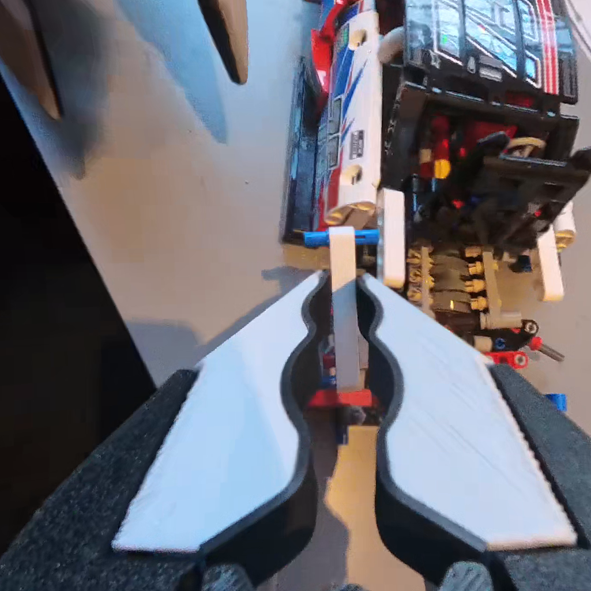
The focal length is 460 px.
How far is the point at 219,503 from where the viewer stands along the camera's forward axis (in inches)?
2.70

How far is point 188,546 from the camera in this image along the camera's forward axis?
6.3cm

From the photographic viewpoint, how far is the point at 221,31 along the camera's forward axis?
0.168m

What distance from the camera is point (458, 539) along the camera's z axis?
6.0 cm

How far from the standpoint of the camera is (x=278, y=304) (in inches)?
4.68

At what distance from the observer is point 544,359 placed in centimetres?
22.2

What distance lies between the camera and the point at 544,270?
6.89 inches

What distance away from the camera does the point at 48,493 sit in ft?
0.855

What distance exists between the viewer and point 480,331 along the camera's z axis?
0.192m
